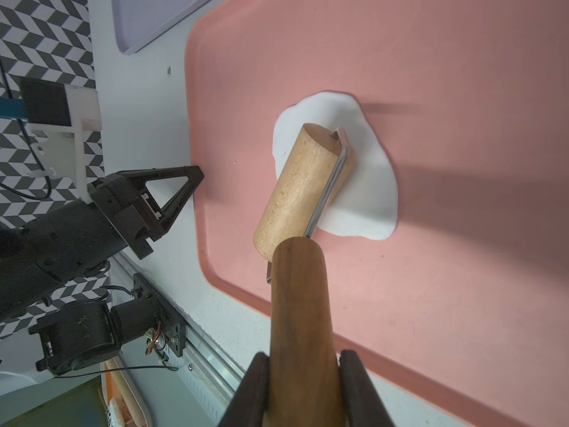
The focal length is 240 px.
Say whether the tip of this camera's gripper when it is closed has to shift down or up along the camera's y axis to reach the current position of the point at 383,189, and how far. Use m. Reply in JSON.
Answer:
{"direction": "up", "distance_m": 0.069}

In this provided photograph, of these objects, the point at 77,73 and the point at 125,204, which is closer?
the point at 125,204

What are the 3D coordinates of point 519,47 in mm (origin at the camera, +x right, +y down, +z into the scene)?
(114, -76, 117)

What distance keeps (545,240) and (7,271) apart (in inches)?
14.43

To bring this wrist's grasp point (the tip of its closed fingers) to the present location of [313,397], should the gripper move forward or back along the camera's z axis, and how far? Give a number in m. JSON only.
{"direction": "back", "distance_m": 0.027}

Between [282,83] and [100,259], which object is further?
[100,259]

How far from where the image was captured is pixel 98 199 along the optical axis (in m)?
0.205

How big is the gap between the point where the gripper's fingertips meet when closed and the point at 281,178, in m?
0.105

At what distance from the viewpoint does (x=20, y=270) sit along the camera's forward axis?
0.199m

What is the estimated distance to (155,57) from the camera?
341 millimetres

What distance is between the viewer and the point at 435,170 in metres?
0.145

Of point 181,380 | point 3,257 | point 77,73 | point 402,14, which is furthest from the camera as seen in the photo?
point 77,73

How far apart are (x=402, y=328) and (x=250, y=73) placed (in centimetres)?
23.9

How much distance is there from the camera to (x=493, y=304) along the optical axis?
0.439 ft

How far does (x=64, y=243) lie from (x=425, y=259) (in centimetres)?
29.2

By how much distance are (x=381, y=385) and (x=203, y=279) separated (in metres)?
0.244

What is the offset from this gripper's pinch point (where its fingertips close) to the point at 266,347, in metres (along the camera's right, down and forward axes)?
(-0.025, 0.084, 0.166)

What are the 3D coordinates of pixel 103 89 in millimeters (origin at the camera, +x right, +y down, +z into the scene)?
(-364, -232, 489)

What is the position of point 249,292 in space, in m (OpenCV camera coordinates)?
(-0.039, 0.085, 0.269)

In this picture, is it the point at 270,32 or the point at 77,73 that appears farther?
the point at 77,73

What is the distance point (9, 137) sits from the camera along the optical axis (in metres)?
0.483

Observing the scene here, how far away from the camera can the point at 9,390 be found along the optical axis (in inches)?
11.75

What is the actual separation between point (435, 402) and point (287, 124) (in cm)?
21.3

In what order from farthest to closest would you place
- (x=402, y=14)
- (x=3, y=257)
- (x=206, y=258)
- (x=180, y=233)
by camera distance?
(x=180, y=233), (x=206, y=258), (x=3, y=257), (x=402, y=14)

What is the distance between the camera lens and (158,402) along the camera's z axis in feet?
1.630

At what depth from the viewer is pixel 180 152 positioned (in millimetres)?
323

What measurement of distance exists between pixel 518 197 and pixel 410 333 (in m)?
0.101
